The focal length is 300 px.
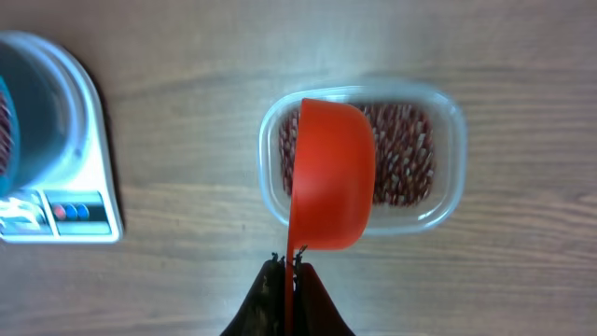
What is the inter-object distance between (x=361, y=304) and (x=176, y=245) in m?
0.219

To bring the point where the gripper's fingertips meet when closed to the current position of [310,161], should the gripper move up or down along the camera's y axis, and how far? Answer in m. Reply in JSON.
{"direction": "up", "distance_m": 0.037}

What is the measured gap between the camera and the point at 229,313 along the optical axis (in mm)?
355

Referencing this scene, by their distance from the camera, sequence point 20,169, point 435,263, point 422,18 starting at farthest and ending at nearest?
1. point 435,263
2. point 422,18
3. point 20,169

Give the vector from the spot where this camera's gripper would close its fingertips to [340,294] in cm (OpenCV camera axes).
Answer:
(5.0, 10.7, 24.1)

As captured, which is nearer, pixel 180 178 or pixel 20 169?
pixel 20 169

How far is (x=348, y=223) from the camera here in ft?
0.342

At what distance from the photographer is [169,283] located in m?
0.357

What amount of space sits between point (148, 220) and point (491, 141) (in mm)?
370

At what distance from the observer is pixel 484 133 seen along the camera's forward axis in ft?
0.943

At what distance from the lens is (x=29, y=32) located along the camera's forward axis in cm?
32.0

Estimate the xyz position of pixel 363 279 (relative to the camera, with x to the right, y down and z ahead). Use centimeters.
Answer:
(7.3, 12.3, 32.9)

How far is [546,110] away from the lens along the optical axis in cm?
27.8

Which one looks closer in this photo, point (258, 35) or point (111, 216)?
point (258, 35)

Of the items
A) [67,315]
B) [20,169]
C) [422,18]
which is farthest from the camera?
[67,315]

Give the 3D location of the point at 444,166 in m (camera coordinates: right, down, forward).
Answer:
(0.121, 0.000, 0.245)

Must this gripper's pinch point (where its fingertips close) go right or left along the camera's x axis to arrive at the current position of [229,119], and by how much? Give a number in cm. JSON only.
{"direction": "left", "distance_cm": 6.9}

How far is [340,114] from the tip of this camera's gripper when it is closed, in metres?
0.058

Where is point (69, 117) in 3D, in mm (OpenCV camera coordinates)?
(-218, -48, 288)

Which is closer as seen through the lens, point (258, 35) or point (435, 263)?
point (258, 35)

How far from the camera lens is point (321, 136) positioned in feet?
0.338

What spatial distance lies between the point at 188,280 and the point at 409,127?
29.4 cm

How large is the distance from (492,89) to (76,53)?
420mm

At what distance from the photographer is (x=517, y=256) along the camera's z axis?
12.04 inches

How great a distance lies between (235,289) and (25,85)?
27.6cm

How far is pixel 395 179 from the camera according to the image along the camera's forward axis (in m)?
0.268

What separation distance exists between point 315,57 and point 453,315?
1.015 ft
